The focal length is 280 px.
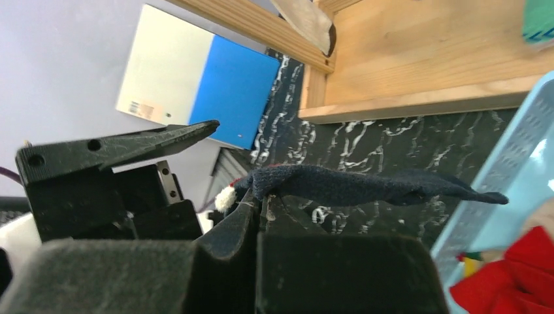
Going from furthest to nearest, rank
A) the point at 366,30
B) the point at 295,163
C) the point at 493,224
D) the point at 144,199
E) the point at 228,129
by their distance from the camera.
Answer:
the point at 228,129 → the point at 295,163 → the point at 366,30 → the point at 493,224 → the point at 144,199

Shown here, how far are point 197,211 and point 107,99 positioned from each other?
15.96 inches

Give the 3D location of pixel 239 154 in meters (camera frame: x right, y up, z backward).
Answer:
(-0.102, 0.014, -0.758)

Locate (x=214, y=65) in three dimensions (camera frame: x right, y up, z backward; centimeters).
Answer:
(-14.3, 21.4, -64.4)

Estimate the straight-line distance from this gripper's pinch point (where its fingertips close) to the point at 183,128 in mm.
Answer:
73

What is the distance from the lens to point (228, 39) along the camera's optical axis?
641 millimetres

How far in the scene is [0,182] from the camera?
0.580m

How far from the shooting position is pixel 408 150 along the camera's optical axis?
411 mm

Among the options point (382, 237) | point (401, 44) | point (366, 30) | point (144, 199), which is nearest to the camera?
point (382, 237)

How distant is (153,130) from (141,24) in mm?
511

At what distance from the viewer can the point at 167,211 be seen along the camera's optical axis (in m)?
0.225

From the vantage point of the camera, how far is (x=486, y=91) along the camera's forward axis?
11.87 inches

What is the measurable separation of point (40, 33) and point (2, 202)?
1.487 feet

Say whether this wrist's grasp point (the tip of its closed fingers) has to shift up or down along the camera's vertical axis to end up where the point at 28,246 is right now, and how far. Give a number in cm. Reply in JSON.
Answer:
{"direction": "down", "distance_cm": 4.3}

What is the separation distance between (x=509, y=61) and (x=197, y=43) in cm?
55.9

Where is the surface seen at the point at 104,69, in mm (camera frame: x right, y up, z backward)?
(-364, 191, -592)

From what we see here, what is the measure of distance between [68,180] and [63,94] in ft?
1.683

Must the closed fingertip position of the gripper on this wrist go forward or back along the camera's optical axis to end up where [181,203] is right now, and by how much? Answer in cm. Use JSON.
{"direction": "forward", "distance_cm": 8.5}

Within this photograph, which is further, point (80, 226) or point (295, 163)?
point (295, 163)

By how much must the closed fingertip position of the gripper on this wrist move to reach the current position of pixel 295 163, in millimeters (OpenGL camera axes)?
(45, 9, -439)

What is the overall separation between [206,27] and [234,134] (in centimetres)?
25.5

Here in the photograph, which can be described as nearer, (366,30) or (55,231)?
(55,231)

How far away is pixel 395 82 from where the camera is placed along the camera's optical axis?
434mm

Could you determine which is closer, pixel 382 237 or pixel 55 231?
pixel 382 237

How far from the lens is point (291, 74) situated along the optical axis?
0.636 metres

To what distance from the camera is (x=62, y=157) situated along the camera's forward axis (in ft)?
0.577

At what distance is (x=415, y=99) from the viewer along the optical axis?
0.359 metres
